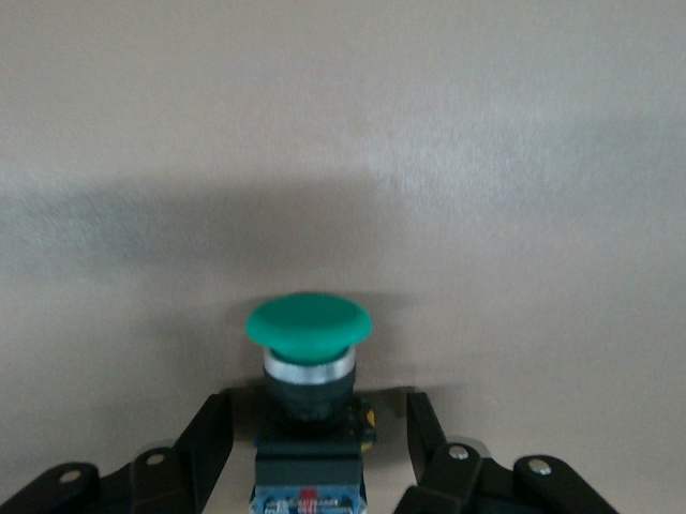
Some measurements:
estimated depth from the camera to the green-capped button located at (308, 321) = 13.1 centimetres
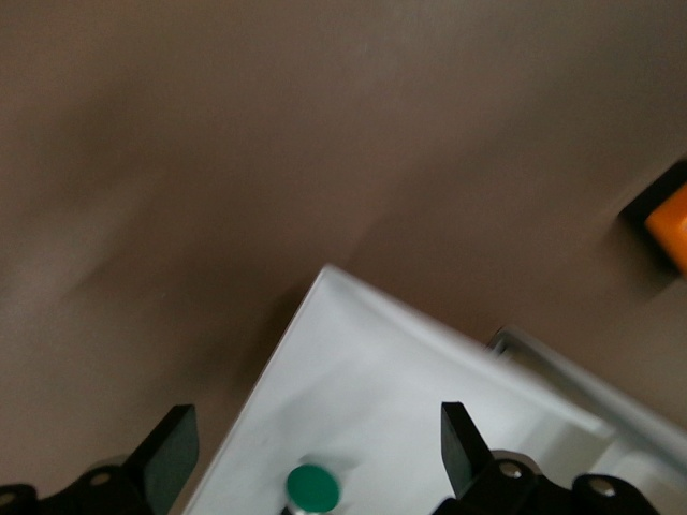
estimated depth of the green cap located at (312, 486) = 30.4 centimetres
